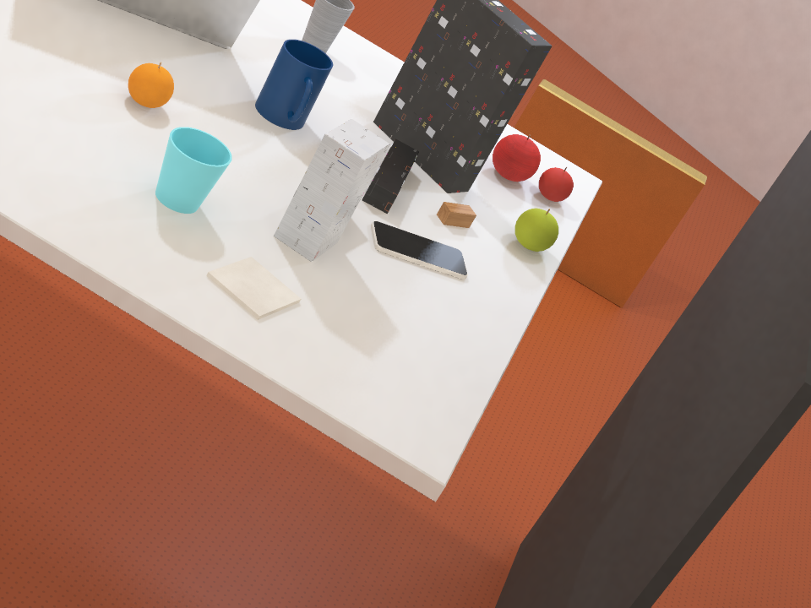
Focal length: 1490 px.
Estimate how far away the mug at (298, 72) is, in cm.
243.2
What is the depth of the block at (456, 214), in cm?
248.3
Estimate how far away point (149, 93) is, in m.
2.168
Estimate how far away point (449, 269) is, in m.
2.219
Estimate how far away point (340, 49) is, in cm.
270.4
